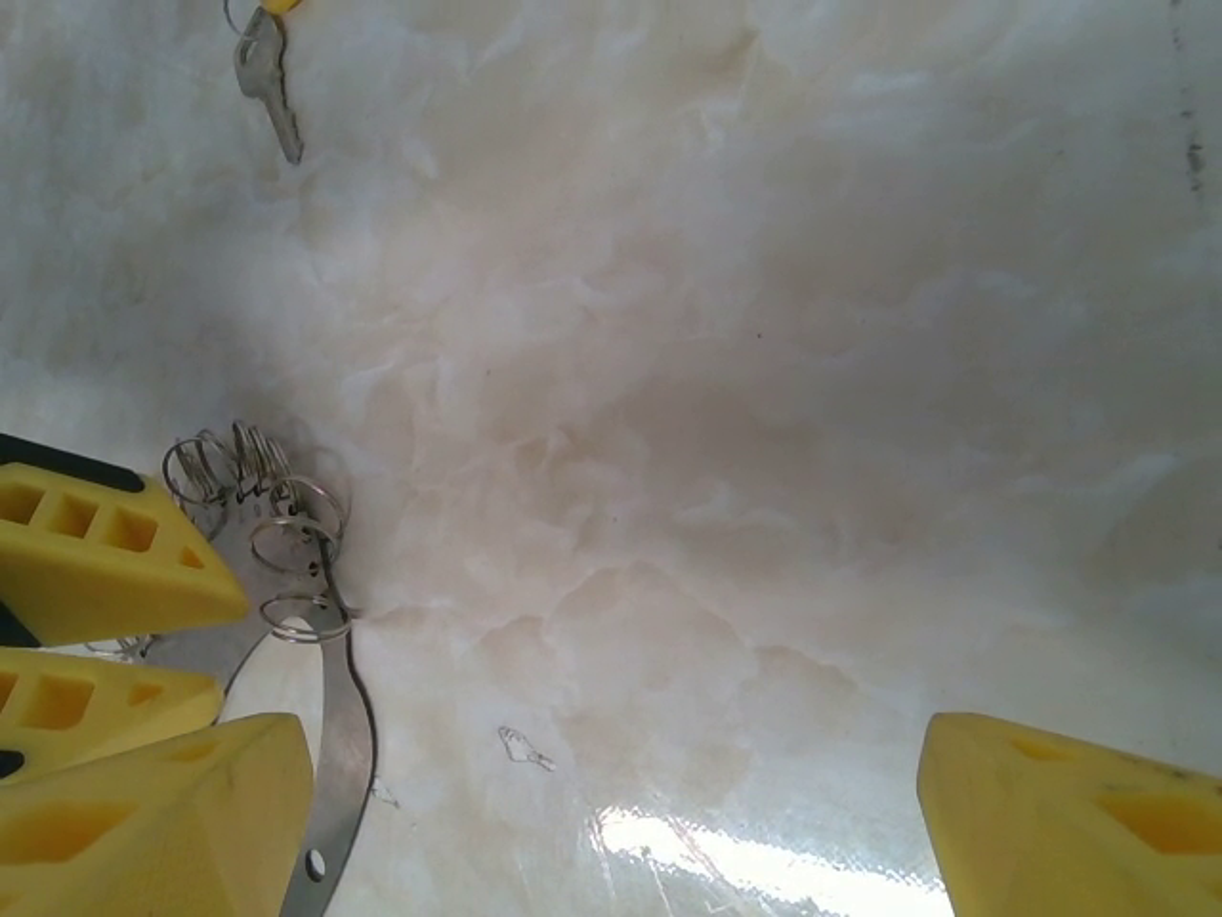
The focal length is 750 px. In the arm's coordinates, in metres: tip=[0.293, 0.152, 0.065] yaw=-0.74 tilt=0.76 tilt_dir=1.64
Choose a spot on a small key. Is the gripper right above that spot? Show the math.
Small key: pixel (268, 79)
Going straight down, the gripper lands at: (783, 668)
Error right in the picture: about -0.163 m
Error up in the picture: about 0.162 m
Picture right, in the arm's axes = (cos(yaw), sin(yaw)) = (cos(-0.74), sin(-0.74)) = (0.738, -0.674)
Picture up, in the arm's axes = (-sin(yaw), cos(yaw)) = (0.674, 0.738)
Move = error right * picture right + error up * picture up = -0.163 * (0.738, -0.674) + 0.162 * (0.674, 0.738) = (-0.011, 0.229) m
Target = tip + move = (0.293, 0.152) + (-0.011, 0.229) = (0.282, 0.381) m
Length of the move = sqrt((-0.011)^2 + 0.229^2) = 0.229 m
Lined up (within 0.02 m)? 0.229 >= 0.02, so no
